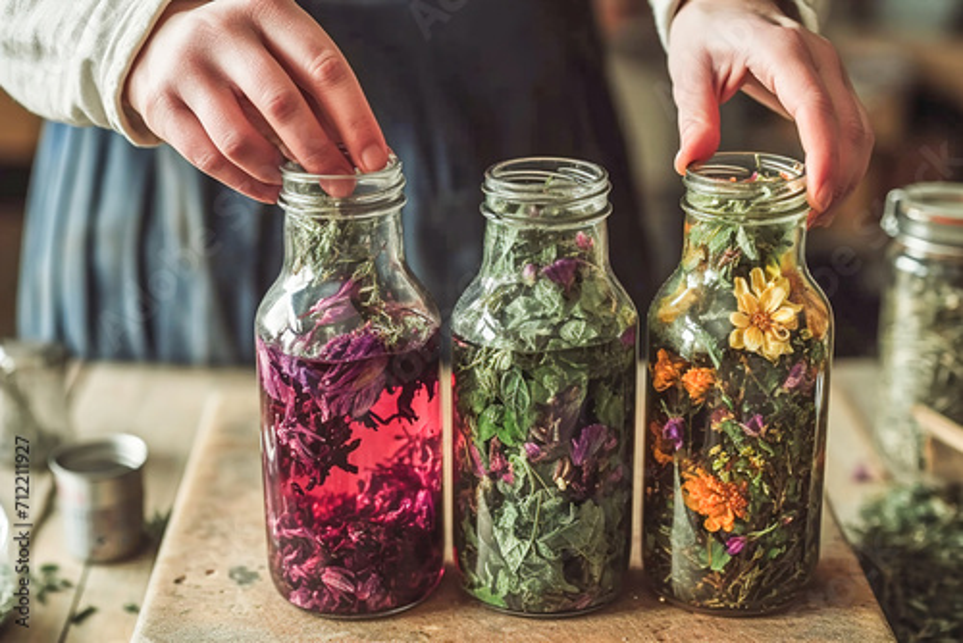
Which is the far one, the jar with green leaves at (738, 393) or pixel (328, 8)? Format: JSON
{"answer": "pixel (328, 8)"}
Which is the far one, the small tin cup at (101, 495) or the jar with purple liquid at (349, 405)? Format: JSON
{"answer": "small tin cup"}
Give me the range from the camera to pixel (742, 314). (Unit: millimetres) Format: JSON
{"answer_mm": 714}
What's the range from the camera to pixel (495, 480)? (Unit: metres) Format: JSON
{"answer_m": 0.737}
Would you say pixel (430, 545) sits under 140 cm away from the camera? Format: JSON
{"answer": true}
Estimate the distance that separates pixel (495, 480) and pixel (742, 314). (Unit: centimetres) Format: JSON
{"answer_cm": 12.4}
